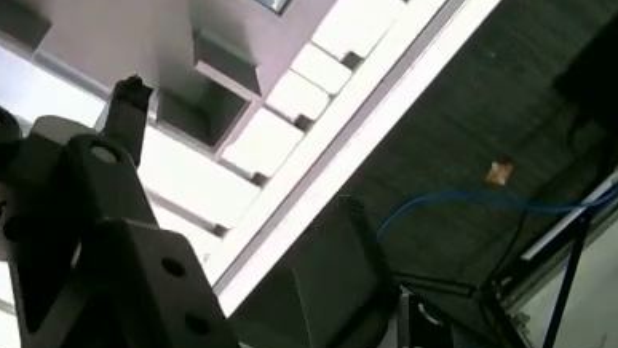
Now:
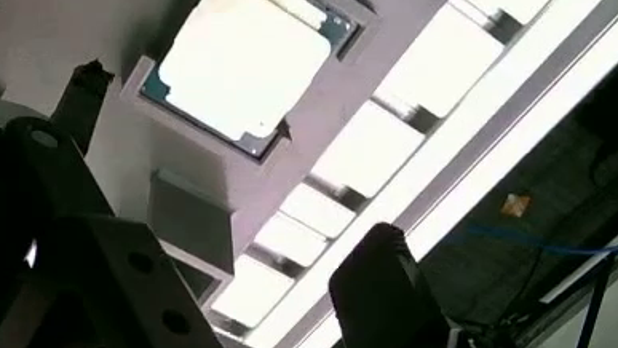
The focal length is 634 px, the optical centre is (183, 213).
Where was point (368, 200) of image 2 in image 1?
[362, 59]
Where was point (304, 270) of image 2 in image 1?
[311, 123]
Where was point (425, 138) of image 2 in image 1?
[405, 5]
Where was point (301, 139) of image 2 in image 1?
[309, 1]
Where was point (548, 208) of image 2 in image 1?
[530, 175]
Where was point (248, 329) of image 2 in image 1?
[265, 179]
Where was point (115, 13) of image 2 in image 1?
out of view
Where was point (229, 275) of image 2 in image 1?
[257, 95]
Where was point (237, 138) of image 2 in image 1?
out of view
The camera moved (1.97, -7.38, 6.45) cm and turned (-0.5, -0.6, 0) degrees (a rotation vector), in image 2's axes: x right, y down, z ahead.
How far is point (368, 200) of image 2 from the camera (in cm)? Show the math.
Match in image 1: (362, 59)
Lens distortion: small
Corrected for the turn = (362, 59) rotated by (0.5, 0.6, 0) degrees = (370, 53)
Shift in y = 53 - 200 = -147 px
Pixels from centre = 53 - 213 = -160 px
Depth = (focal length · move down - pixels from centre · move ahead) / shift = (634 · (-7.38) - (-160) · 6.45) / (-147) = (-4678.92 - (-1032)) / (-147) = -3646.92 / (-147) = 24.8 cm
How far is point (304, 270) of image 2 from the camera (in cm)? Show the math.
Match in image 1: (311, 123)
Lens distortion: small
Corrected for the turn = (311, 123) rotated by (0.5, 0.6, 0) degrees = (318, 117)
Shift in y = 117 - 270 = -153 px
Pixels from centre = 117 - 213 = -96 px
Depth = (focal length · move down - pixels from centre · move ahead) / shift = (634 · (-7.38) - (-96) · 6.45) / (-153) = (-4678.92 - (-619.2)) / (-153) = -4059.72 / (-153) = 26.5 cm
